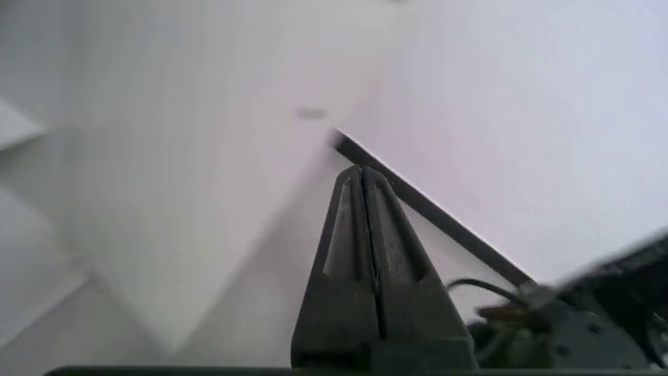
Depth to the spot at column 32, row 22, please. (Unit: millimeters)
approx. 295 mm
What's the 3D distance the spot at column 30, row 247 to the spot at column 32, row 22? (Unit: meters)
approx. 0.272 m
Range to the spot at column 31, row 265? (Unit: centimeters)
approx. 43.5 cm
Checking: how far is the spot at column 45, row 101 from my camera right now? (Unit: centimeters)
approx. 33.8 cm
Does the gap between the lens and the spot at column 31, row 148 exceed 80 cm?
no
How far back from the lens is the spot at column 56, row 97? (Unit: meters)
approx. 0.343 m
